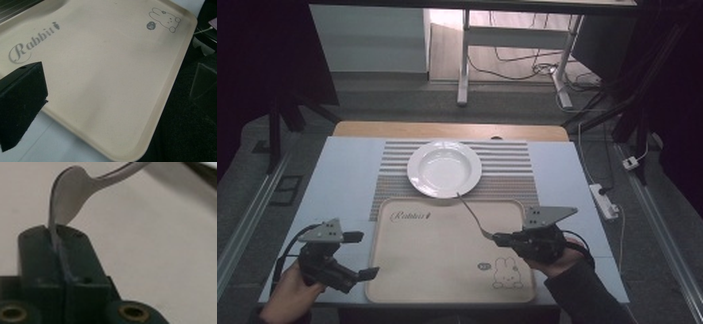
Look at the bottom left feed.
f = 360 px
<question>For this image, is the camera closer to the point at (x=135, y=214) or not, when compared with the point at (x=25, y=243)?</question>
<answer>no</answer>
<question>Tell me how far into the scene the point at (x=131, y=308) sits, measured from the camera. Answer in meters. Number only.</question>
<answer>0.081</answer>
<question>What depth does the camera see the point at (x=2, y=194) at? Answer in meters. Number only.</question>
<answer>0.278</answer>
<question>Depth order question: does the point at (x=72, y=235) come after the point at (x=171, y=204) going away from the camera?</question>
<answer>no</answer>
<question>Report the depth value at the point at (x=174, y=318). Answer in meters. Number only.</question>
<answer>0.236</answer>
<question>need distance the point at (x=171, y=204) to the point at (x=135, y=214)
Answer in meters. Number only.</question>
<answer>0.030</answer>
